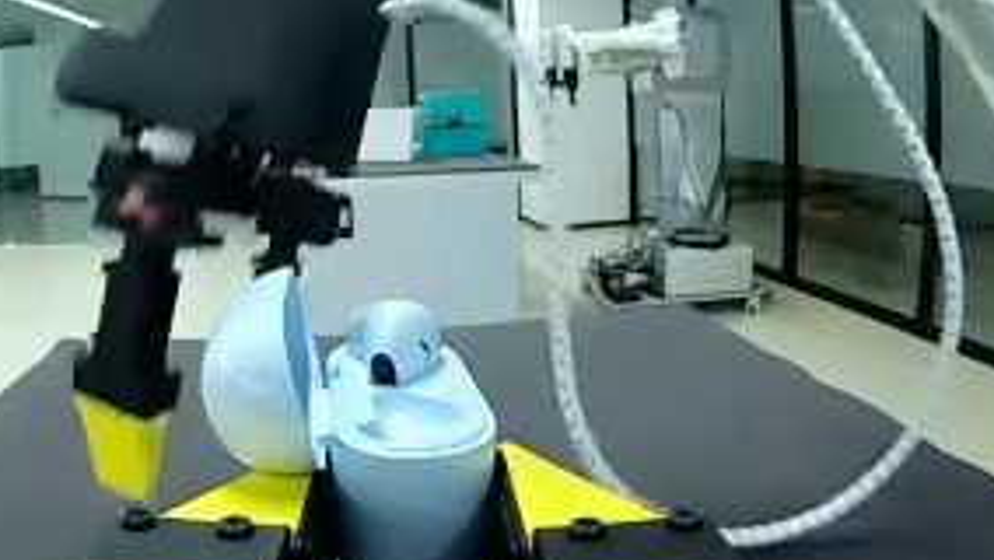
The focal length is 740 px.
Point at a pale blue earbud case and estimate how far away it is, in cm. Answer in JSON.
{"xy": [414, 495], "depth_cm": 9.8}
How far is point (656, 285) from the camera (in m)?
3.15
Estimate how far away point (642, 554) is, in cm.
7.6
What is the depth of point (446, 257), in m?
2.69
